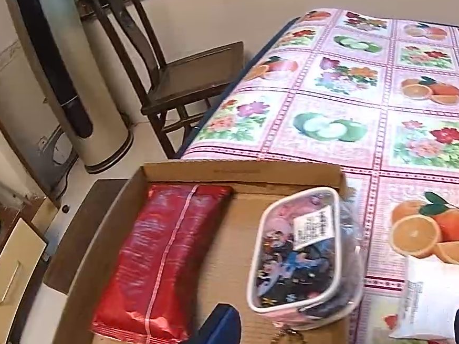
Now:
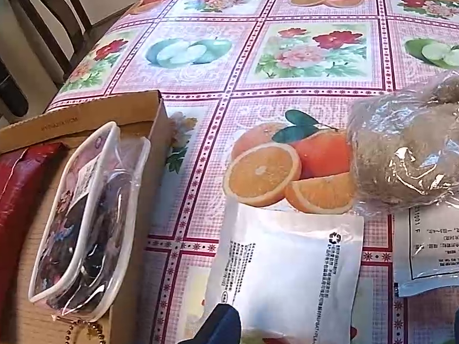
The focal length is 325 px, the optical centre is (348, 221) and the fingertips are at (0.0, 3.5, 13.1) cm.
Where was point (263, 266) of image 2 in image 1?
[429, 296]
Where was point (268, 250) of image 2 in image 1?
[430, 286]
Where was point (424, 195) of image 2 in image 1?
out of view
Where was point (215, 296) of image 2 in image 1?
[398, 314]
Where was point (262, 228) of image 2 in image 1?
[426, 273]
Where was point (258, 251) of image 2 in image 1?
[425, 287]
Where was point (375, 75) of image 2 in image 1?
out of view
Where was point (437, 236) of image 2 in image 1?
out of view
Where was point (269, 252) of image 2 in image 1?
[432, 288]
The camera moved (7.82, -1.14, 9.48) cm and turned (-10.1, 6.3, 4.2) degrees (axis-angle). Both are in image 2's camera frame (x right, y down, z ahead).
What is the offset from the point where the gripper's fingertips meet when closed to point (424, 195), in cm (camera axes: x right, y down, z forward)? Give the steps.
Match in image 1: out of view, so can't triangulate
Depth ≈ 15.0 cm
Right of the camera = (x - centre x) · depth / focal length = (424 - 348) · 15.0 / 325 = 3.5 cm
Down from the camera = (y - centre y) · depth / focal length = (195 - 221) · 15.0 / 325 = -1.2 cm
From the fingertips = (right, down, depth) - fingertips = (3.5, -1.2, 15.0) - (0.0, 3.5, 13.1) = (3.5, -4.7, 1.9) cm
Is that point where the fingertips would close? no
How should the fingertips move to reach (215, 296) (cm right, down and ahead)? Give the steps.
Match in image 1: (398, 314)
Lens distortion: too large to triangulate
Depth ≈ 14.5 cm
Right of the camera ≈ -6.4 cm
Down from the camera ≈ 3.7 cm
From the fingertips = (right, down, depth) - fingertips = (-6.4, 3.7, 14.5) - (0.0, 3.5, 13.1) = (-6.4, 0.2, 1.4) cm
Is that point where the fingertips would close? no
